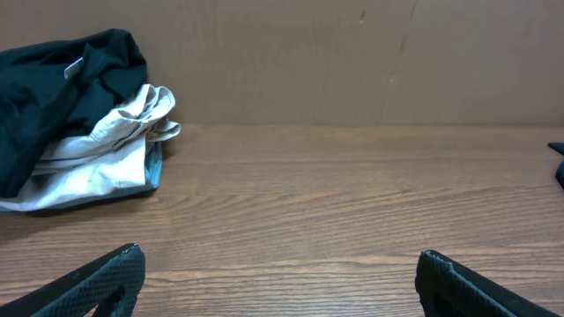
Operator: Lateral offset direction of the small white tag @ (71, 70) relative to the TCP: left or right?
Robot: Easy: left.
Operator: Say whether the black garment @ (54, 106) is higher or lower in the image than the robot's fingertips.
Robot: The black garment @ (54, 106) is higher in the image.
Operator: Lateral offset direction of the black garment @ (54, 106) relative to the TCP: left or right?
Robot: Easy: left.
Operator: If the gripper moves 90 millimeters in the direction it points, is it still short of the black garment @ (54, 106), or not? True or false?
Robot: True.
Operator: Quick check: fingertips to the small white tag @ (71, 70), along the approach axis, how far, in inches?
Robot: 10.6 inches along the approach axis.
